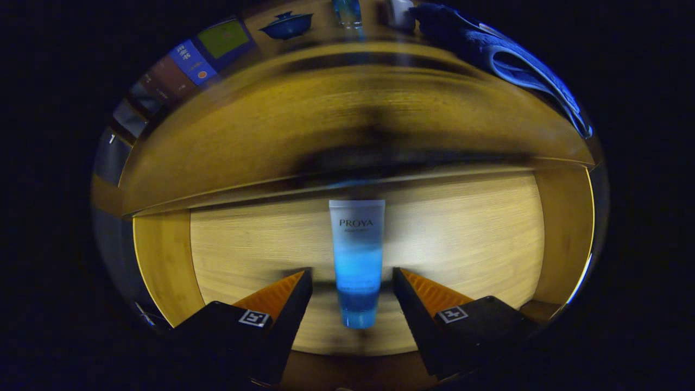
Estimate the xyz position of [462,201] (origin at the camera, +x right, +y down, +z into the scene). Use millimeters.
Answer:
(107, -1, 147)

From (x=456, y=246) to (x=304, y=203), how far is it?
6.01 inches

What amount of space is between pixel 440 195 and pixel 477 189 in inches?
1.77

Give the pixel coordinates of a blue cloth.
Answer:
(505, 54)

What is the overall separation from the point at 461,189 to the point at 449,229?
4.5 centimetres

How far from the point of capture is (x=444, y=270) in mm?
147

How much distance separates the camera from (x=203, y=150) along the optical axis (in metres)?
0.150

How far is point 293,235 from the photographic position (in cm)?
15.9

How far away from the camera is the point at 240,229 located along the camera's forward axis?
16.5cm

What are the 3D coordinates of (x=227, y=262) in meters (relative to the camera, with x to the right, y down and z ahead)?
(-0.152, 0.084, 0.168)

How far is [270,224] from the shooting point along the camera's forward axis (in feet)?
0.530

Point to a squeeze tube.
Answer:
(356, 260)

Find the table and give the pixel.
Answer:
(326, 108)

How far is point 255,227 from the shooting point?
16.3cm

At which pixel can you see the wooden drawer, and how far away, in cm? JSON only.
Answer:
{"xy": [461, 238], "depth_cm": 14.6}

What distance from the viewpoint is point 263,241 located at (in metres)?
0.162

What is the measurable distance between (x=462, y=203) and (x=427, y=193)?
0.040m

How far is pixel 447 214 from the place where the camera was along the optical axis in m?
0.149

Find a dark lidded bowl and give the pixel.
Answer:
(286, 25)
